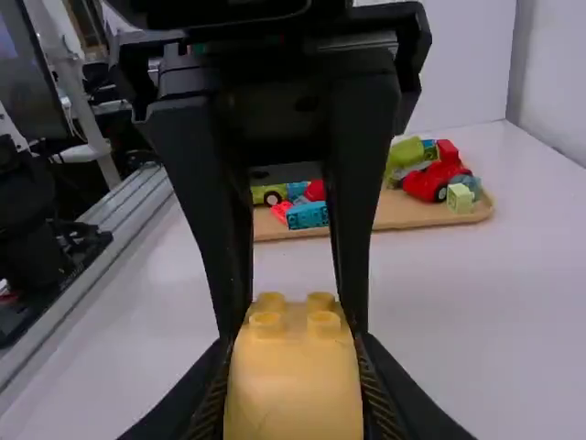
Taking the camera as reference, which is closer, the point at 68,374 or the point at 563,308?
the point at 563,308

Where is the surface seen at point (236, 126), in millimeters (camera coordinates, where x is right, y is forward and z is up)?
(-19, 120, 33)

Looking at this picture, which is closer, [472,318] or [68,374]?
[472,318]

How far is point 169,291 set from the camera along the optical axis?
1.433 feet

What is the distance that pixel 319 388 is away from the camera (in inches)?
3.27

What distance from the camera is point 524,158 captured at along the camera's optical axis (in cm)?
57.6

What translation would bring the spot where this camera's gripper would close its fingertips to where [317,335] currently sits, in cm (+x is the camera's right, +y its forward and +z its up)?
(0.5, 0.1, 0.5)

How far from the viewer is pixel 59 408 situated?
31.5 centimetres

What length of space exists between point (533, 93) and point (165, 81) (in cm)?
76.9

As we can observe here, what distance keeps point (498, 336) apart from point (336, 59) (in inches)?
11.32

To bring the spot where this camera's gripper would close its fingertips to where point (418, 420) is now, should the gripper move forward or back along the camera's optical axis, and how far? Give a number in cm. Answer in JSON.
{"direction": "back", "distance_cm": 4.0}

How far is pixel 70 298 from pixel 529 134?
0.810 meters

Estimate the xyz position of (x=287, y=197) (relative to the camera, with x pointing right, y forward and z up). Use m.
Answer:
(-0.011, 0.568, 0.042)

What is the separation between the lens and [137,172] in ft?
2.589

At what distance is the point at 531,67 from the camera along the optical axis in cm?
66.3

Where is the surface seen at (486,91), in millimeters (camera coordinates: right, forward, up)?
(391, 722, 270)

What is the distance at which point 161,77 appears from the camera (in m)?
0.105

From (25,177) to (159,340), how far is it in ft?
0.695

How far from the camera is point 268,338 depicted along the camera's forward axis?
3.74 inches

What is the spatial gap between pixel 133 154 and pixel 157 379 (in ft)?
2.081

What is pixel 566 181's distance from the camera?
0.491 meters

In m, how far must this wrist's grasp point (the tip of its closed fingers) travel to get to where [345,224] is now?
0.038

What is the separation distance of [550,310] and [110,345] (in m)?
0.426

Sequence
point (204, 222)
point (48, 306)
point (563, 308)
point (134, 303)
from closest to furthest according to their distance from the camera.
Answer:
point (204, 222)
point (563, 308)
point (48, 306)
point (134, 303)

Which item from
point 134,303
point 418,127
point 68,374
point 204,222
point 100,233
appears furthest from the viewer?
point 418,127

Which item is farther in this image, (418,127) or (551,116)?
(418,127)

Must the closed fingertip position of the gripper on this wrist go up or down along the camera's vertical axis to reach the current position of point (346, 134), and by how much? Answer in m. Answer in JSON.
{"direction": "up", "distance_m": 0.060}
